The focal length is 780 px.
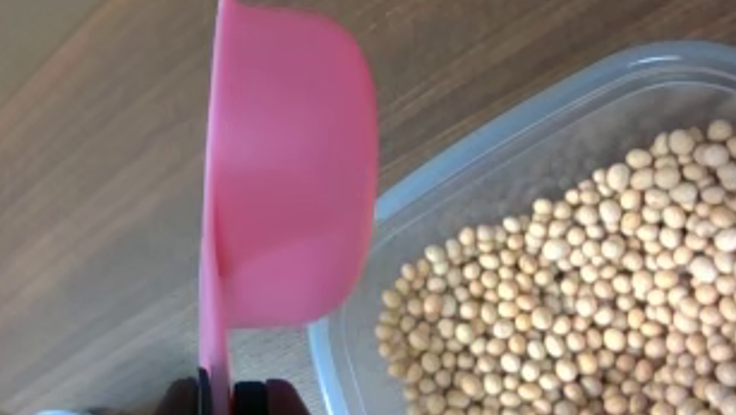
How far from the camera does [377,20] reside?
374 mm

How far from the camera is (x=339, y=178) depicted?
10.7 cm

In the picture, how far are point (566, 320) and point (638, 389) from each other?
2.8cm

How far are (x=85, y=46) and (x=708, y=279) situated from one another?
42.7 cm

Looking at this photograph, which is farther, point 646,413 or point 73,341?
point 73,341

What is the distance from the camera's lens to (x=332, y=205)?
0.107m

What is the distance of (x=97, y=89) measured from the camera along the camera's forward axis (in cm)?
50.3

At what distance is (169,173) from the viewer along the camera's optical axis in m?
0.440

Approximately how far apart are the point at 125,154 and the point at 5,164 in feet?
0.487

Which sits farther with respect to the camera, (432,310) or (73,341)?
(73,341)

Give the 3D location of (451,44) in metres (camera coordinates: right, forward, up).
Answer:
(0.036, 0.347, 0.072)

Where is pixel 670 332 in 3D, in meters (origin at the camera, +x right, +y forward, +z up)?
(0.088, 0.256, -0.036)

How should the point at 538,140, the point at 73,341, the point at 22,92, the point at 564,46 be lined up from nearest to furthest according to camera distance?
the point at 538,140, the point at 564,46, the point at 73,341, the point at 22,92

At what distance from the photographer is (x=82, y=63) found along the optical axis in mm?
520

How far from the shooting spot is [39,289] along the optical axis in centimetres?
49.1

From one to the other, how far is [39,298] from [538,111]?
1.234 ft

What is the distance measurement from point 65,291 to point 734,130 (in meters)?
0.385

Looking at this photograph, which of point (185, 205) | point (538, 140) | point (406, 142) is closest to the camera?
point (538, 140)

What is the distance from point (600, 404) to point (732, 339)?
0.141 feet

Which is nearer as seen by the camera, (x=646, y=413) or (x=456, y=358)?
(x=646, y=413)

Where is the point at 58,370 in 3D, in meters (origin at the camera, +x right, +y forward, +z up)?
(-0.189, 0.463, -0.101)

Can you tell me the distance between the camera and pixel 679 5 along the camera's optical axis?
0.968 ft

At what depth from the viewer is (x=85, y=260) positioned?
1.542 feet
